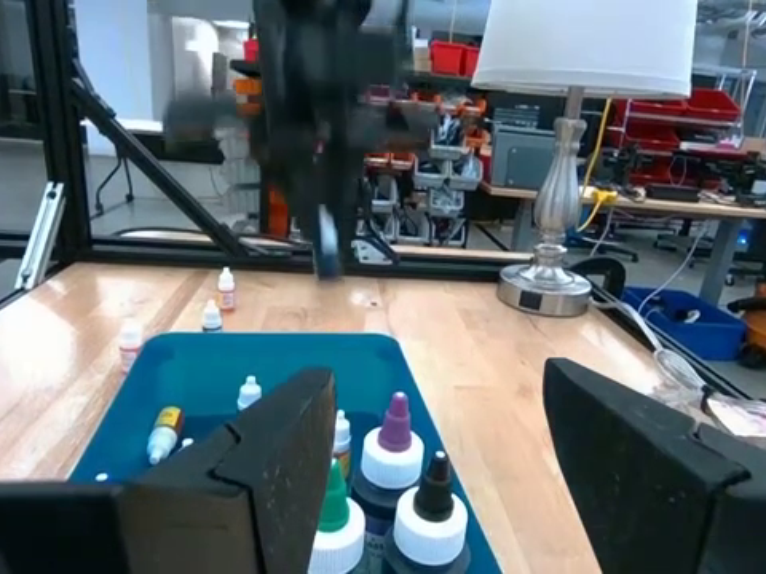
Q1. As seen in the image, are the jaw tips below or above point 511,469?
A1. In the image, the jaw tips are above point 511,469.

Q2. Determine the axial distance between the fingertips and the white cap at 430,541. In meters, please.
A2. Approximately 0.048 meters.

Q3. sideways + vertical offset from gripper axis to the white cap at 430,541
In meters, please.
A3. Move 0.004 meters right and 0.097 meters down.

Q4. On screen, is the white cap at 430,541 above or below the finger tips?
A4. In the photo, the white cap at 430,541 is below the finger tips.

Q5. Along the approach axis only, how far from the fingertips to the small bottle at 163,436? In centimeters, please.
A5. Something like 19.6 centimeters.

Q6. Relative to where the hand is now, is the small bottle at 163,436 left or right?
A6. That's left.

